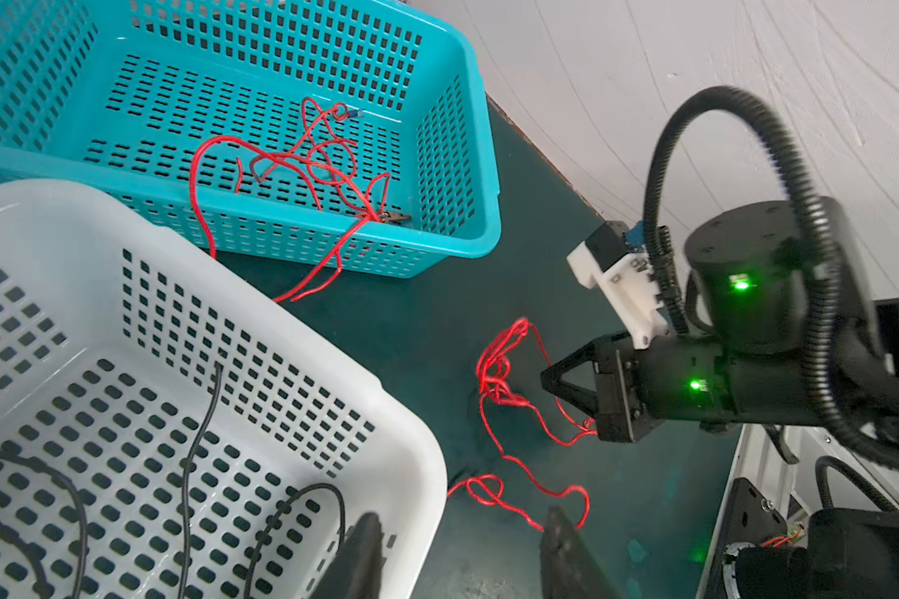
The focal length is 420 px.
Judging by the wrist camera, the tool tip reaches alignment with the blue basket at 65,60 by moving up.
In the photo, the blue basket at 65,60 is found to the left of the gripper.
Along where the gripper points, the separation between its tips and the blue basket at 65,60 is 30.2 cm.
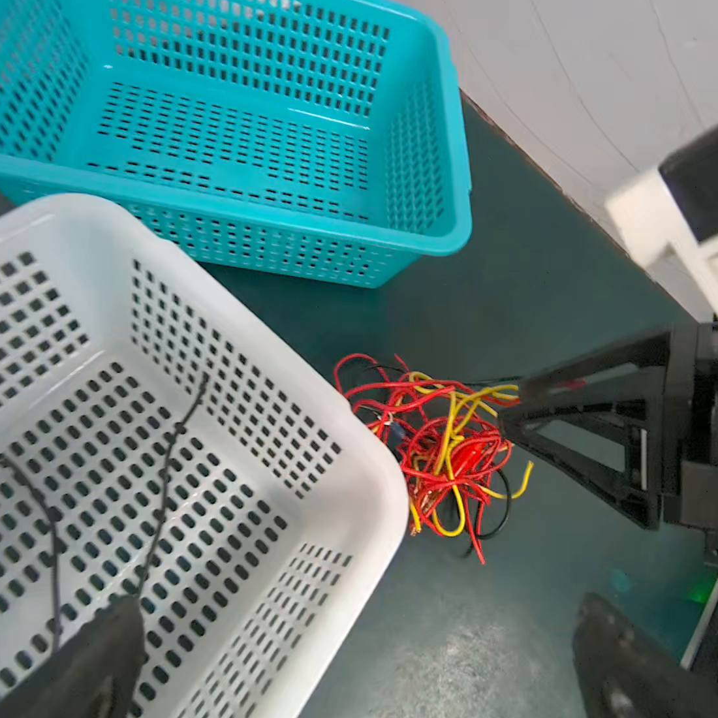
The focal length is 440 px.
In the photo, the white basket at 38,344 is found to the left of the gripper.
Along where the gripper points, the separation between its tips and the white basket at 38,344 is 19.7 cm.
